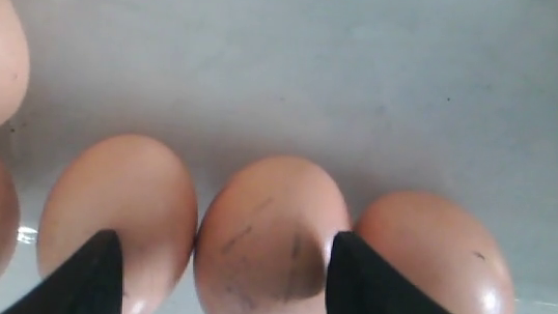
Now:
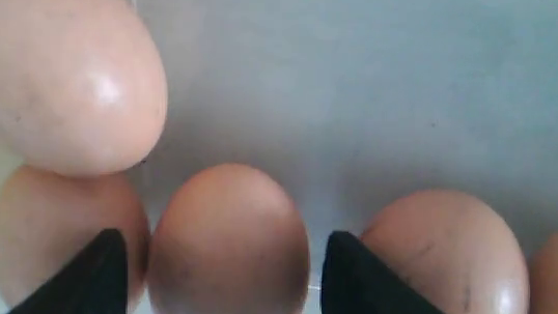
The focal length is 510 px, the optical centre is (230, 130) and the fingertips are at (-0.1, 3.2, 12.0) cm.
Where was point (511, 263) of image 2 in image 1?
[335, 214]
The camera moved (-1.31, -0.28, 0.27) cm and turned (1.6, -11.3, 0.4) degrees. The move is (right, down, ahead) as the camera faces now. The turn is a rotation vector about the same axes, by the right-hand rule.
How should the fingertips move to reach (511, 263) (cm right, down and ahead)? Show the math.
Same point in image 1: (335, 214)
Lens distortion: small
With the camera's turn undone = (335, 214) rotated by (-1.6, 11.3, -0.4) degrees = (447, 233)
Parallax in x = 447 - 511 = -64 px
Pixels from centre = 447 - 230 = 217 px
Depth = (focal length * move right - pixels from centre * move ahead) / parallax = (510 * (-1.31) - 217 * 0.27) / (-64) = (-668.1 - 58.59) / (-64) = -726.69 / (-64) = 11.4 cm
Right of the camera = (x - centre x) * depth / focal length = (511 - 230) * 11.4 / 510 = 6.3 cm
Down from the camera = (y - centre y) * depth / focal length = (263 - 130) * 11.4 / 510 = 3.0 cm
From the fingertips = (right, down, depth) - fingertips = (6.3, 3.0, 11.4) - (-0.1, 3.2, 12.0) = (6.4, -0.2, -0.6) cm
Between the fingers? no
